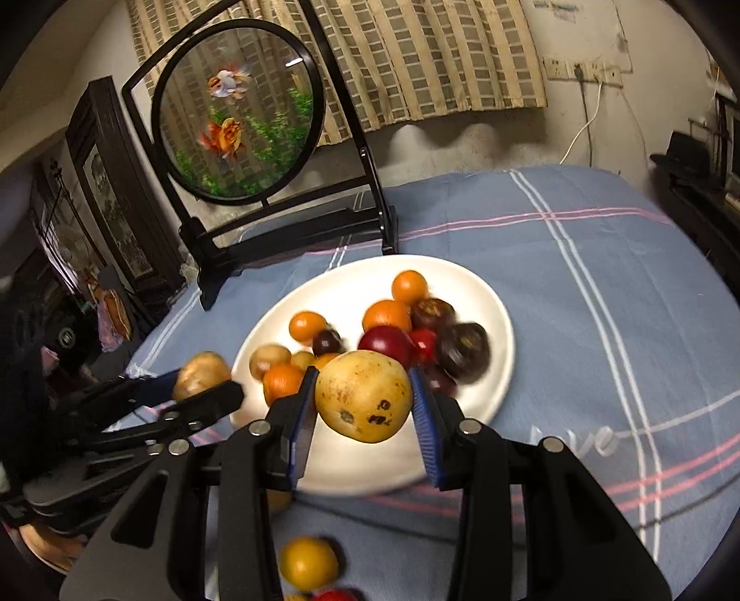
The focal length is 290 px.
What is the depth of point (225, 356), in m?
0.326
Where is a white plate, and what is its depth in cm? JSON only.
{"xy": [342, 466], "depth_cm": 18.3}
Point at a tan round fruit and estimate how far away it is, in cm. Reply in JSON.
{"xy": [363, 391], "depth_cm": 9.7}
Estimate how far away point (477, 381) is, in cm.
19.5
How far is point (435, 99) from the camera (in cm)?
67.9
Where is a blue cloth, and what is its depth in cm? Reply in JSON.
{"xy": [566, 224], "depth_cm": 28.1}
